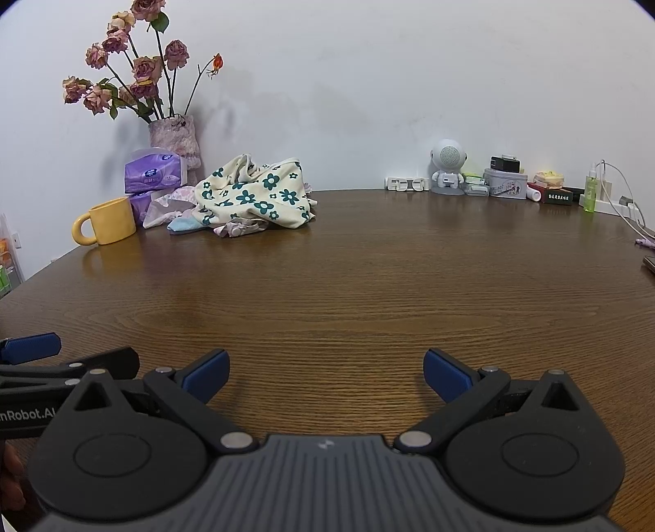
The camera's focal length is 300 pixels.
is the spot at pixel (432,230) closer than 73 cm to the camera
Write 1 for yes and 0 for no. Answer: 1
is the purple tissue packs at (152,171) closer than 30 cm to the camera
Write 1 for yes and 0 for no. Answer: 0
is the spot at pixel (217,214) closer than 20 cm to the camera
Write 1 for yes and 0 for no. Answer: 0
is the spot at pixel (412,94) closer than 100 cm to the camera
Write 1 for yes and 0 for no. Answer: 1
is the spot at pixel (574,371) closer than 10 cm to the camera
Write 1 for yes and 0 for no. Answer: 0
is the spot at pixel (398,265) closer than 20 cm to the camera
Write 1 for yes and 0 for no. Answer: 0
